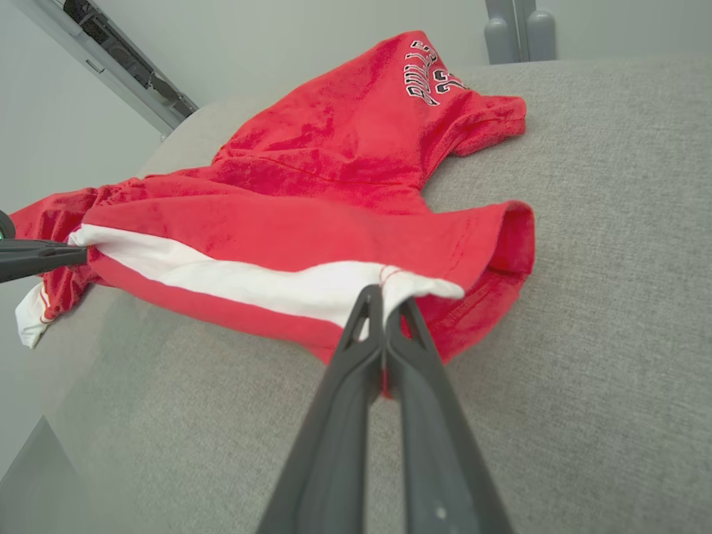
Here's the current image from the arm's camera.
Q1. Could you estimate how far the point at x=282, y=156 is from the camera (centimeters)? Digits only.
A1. 29.3

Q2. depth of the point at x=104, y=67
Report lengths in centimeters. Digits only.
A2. 86.3

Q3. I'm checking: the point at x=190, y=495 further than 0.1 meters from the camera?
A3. Yes.

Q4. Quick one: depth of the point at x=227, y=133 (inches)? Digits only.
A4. 19.3

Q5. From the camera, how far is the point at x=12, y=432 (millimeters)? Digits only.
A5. 842

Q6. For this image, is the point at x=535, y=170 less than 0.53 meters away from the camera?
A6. Yes.

